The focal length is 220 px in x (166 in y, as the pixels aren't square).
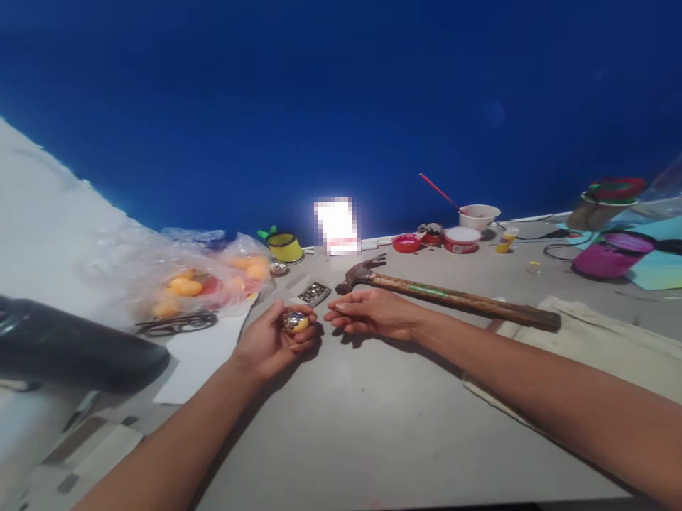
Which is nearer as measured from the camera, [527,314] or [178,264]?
[527,314]

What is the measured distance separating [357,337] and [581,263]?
0.41m

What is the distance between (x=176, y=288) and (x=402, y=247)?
493 mm

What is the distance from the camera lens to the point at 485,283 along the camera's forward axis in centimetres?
39.4

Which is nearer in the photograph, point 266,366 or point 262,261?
point 266,366

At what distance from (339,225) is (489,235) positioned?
348 mm

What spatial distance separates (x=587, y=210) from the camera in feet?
1.42

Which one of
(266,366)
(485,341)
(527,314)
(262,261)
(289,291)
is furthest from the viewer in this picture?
(262,261)

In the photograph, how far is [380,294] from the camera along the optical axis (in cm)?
31.9

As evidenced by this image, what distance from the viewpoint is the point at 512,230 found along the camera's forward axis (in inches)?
16.02

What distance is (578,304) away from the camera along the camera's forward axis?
0.33 metres

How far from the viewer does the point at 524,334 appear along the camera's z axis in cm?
29.9

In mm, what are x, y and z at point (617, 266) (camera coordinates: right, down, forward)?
(408, 20, 328)

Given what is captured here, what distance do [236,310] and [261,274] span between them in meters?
0.10

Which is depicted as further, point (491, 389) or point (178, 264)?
point (178, 264)

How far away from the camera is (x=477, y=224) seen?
18.13 inches

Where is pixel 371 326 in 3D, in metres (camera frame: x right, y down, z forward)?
(0.044, 0.135, 0.322)

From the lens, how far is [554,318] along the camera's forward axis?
0.973 ft

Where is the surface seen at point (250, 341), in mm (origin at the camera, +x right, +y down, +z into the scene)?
(-110, 141, 277)

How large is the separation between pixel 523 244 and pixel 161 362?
2.334 ft

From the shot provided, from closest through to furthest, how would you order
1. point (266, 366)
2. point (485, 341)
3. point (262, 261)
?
point (485, 341) < point (266, 366) < point (262, 261)

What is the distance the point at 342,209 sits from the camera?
0.48 meters

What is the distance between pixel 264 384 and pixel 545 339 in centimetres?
36.2
